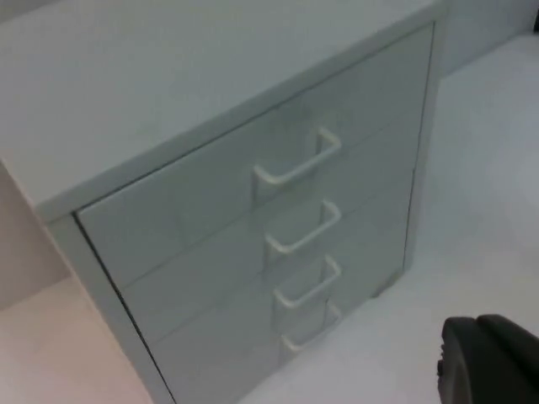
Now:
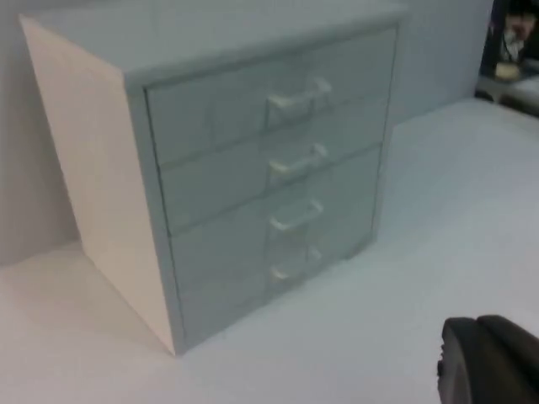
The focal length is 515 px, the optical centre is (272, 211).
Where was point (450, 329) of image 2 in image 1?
on the gripper
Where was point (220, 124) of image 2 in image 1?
[191, 219]
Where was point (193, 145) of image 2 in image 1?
[157, 252]
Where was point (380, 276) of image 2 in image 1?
[416, 322]
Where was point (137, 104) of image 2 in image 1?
[67, 233]
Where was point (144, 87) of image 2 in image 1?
[73, 211]
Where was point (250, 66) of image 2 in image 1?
[224, 143]
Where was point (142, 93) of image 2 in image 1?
[71, 218]
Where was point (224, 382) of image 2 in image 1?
out of view
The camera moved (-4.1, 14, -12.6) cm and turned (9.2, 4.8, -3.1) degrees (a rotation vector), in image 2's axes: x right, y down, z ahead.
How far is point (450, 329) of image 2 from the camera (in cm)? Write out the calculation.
In image 1: it moves with the camera, so can't triangulate
Depth ≈ 13.3 cm
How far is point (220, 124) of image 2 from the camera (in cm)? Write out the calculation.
In image 1: (191, 219)
Lens distortion: small
With the camera's turn undone = (191, 219) rotated by (-9.2, -4.8, 3.1) degrees = (142, 298)
Shift in y = 298 - 124 = 174 px
Pixels from centre = 298 - 211 = 87 px
Depth = (focal length * move down - pixels from centre * move ahead) / shift = (515 * 14 - 87 * (-12.6)) / 174 = (7210 - (-1096.2)) / 174 = 8306.2 / 174 = 47.7 cm
